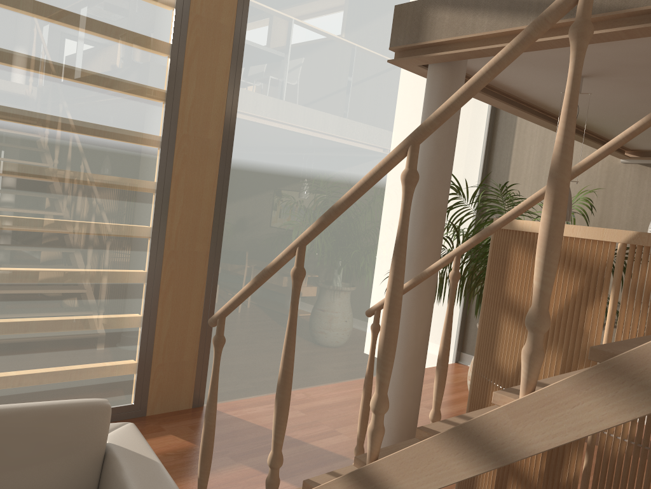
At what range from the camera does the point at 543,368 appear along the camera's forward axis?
2.41m

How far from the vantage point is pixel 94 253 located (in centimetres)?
353

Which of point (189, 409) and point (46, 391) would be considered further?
point (189, 409)

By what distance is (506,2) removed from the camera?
2531 millimetres

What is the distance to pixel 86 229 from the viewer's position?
348 cm

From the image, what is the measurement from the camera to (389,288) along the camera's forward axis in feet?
5.16

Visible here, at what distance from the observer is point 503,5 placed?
2.54 meters

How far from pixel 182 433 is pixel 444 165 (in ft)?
7.88

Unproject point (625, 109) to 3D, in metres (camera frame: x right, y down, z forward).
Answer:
(1.98, -0.89, 3.72)

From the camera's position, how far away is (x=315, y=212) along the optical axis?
4773 mm

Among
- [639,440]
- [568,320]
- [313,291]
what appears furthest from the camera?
[313,291]

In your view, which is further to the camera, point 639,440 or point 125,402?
point 125,402

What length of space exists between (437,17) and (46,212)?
2.44 m

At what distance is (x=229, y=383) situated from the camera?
4394 millimetres

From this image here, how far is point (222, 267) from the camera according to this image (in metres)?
4.21

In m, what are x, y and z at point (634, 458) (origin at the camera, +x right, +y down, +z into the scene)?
(1.14, 0.79, 2.09)

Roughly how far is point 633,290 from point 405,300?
1.16 meters

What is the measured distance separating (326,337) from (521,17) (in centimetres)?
328

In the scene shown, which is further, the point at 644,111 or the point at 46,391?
the point at 644,111

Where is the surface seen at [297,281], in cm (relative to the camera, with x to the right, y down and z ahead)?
(-9, 12, 187)

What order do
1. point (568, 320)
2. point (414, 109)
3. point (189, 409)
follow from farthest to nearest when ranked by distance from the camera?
point (414, 109)
point (189, 409)
point (568, 320)

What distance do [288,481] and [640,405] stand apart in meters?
2.54

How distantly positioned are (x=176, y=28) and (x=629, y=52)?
8.79 feet
